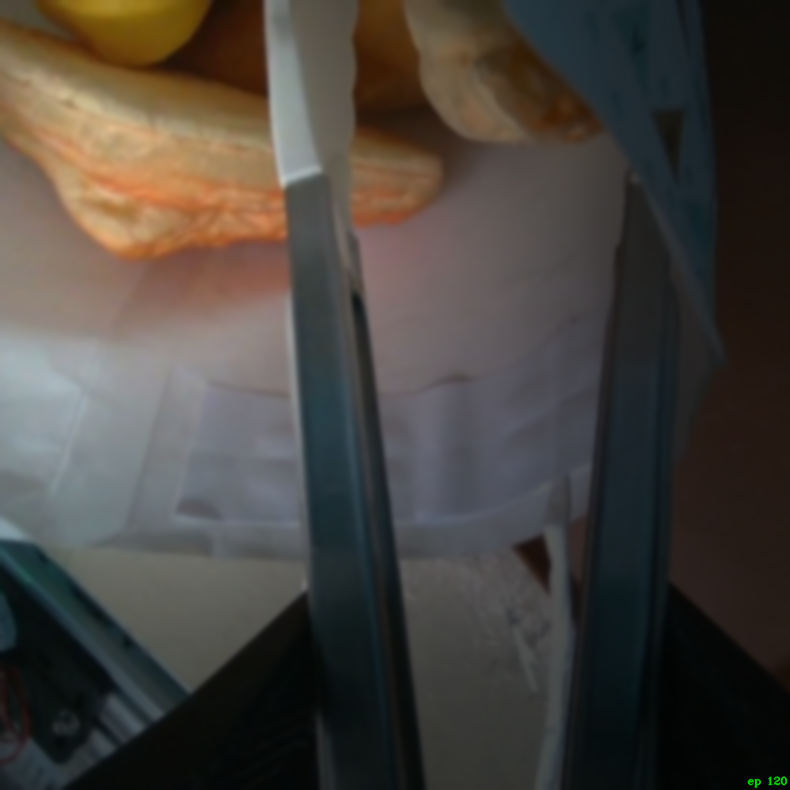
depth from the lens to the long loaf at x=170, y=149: 16.5 centimeters
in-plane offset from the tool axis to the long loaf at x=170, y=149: left by 8.3 centimeters and up by 5.2 centimeters
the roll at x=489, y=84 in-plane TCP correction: left by 0.1 centimeters and up by 6.7 centimeters
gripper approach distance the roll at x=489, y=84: 10.6 centimeters
